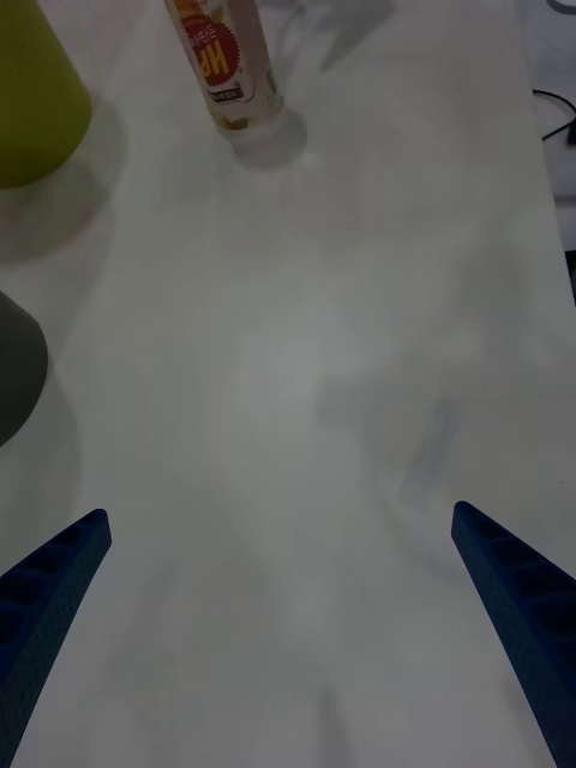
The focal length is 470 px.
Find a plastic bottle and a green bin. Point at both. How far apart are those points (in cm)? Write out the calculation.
Plastic bottle: pixel (235, 73), depth ≈ 37.9 cm
Green bin: pixel (30, 96), depth ≈ 43.3 cm
Offset across the image ≈ 19.7 cm
Depth offset = 43.3 - 37.9 = 5.4 cm
Distance = √(offset across the image² + depth offset²) = √(19.7² + 5.4²) = 20.4 cm
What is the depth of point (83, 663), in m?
0.33
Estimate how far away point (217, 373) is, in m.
0.38
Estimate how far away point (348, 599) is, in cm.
30.8
